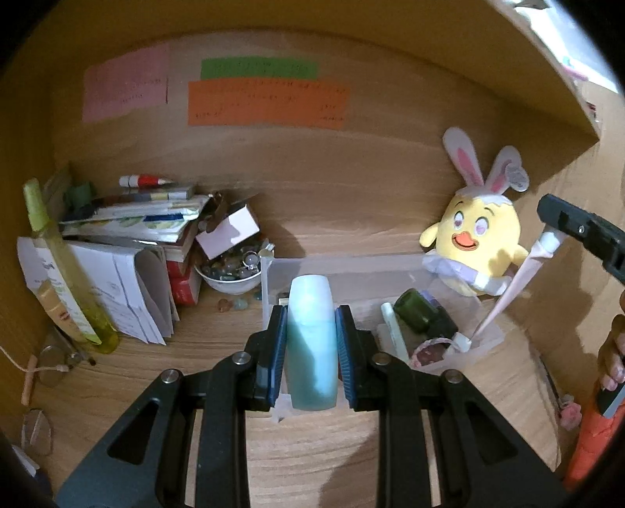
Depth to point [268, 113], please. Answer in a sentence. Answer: The scene depth at point [268, 113] is 0.260 m.
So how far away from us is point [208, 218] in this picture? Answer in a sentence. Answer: Judging by eye, point [208, 218] is 0.244 m from the camera.
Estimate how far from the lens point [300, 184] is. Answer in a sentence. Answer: Relative to the camera, point [300, 184] sits at a depth of 0.328 m.
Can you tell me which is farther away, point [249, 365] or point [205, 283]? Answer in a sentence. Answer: In terms of distance to the camera, between point [249, 365] and point [205, 283] the larger belongs to point [205, 283].
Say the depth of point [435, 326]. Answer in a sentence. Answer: Looking through the camera, point [435, 326] is about 0.262 m away.
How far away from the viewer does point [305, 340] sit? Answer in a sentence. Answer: The z-distance from the camera to point [305, 340] is 0.107 m.
